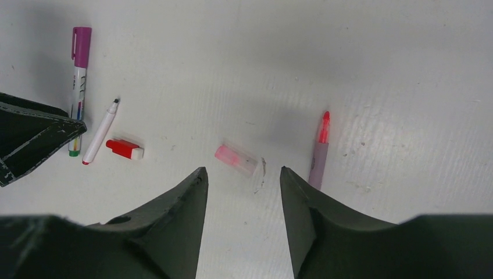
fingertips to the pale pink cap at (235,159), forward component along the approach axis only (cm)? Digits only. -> 5.4
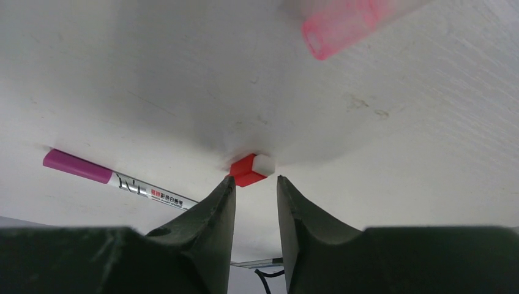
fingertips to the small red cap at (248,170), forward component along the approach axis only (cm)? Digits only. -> 0.6
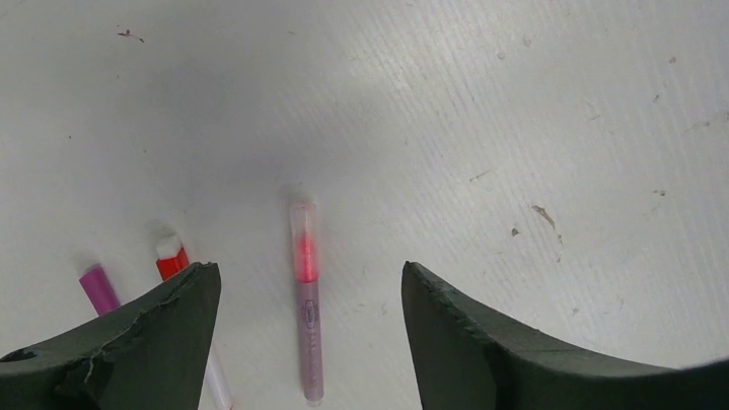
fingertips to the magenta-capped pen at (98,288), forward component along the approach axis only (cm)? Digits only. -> 3.1
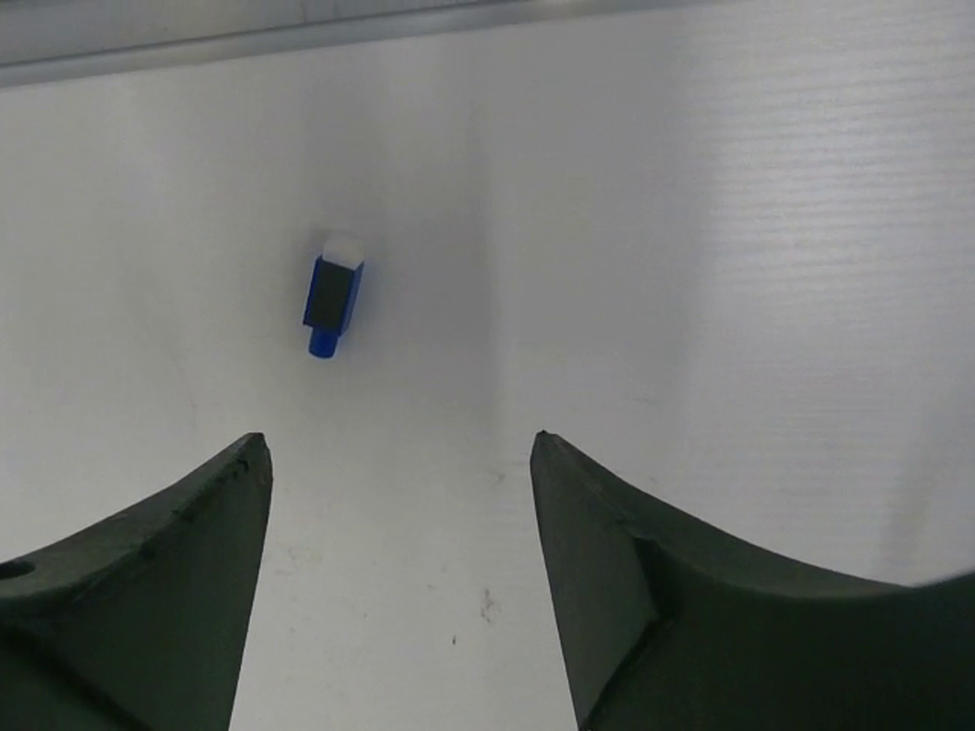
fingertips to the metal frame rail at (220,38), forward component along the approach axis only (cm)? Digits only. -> 12.0
